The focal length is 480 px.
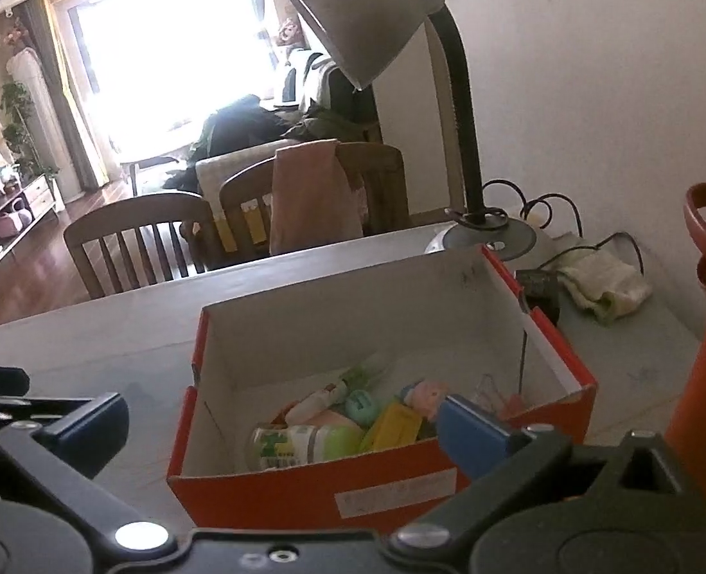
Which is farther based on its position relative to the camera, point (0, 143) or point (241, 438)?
point (0, 143)

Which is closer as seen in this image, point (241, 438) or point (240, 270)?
point (241, 438)

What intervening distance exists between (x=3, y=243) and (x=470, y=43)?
365.7 cm

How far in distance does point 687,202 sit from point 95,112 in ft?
16.911

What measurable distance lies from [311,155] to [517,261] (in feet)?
2.190

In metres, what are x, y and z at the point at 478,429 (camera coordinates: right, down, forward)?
(0.028, 0.031, 0.100)

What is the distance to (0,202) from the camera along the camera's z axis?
3128 millimetres

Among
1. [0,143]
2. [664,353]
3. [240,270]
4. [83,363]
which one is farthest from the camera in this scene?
[0,143]

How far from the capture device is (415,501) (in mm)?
291

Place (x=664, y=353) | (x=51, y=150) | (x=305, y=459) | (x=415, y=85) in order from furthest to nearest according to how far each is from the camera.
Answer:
(x=51, y=150)
(x=415, y=85)
(x=664, y=353)
(x=305, y=459)

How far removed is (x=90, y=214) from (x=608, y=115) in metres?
1.144

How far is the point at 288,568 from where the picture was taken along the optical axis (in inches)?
2.00

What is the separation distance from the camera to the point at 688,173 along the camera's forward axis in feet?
1.428

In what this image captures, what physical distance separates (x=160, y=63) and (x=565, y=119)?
4528 mm

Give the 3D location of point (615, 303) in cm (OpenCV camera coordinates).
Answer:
(27.9, 1.7, 45.3)

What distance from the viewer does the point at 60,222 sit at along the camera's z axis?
3799 millimetres

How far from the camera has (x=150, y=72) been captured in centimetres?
412.9

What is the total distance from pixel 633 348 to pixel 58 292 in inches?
124.63

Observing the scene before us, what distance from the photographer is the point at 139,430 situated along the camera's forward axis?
1.456ft

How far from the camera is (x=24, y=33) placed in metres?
3.423

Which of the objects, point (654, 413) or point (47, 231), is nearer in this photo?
point (654, 413)

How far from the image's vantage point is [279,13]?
4.068m

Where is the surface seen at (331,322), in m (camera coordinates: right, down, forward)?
(-0.020, 0.033, 0.455)
